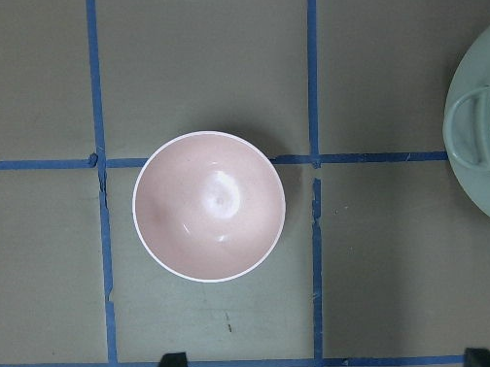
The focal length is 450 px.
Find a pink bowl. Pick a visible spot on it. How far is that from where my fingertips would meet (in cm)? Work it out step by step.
Where the fingertips would meet: pixel (322, 363), depth ≈ 16.0 cm
Pink bowl: pixel (210, 197), depth ≈ 50.0 cm
Ahead = object depth − fingertip depth = 50.0 − 16.0 = 34.0 cm
Right of the fingertips ≈ -9.8 cm
Down from the fingertips ≈ -6.2 cm
Straight-line distance = √(ahead² + right² + down²) = √(34.0² + (-9.8)² + (-6.2)²) = 35.9 cm
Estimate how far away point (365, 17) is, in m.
0.489
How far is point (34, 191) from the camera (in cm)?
50.6
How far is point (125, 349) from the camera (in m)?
0.526
